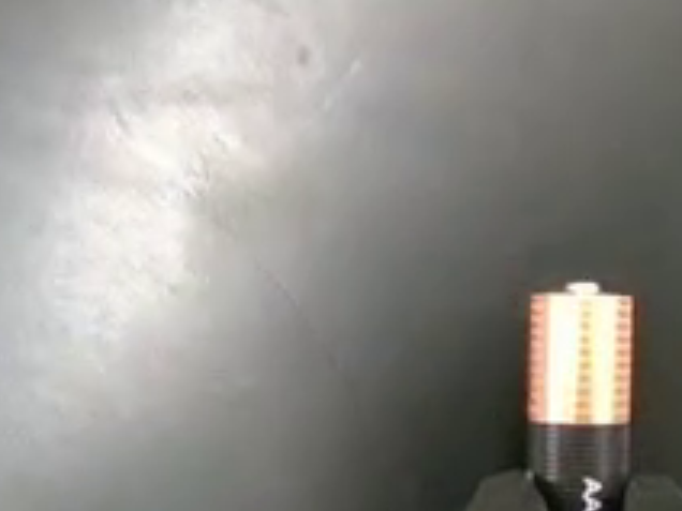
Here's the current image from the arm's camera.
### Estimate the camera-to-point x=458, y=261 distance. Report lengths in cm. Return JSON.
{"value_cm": 12.0}

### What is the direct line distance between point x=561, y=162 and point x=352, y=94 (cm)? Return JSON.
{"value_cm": 2.5}

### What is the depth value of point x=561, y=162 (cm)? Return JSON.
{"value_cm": 12.0}

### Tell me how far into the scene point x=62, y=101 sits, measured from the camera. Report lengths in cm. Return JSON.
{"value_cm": 12.5}

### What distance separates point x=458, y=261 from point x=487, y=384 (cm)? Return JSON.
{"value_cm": 1.4}

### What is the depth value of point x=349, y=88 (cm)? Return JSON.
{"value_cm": 12.3}

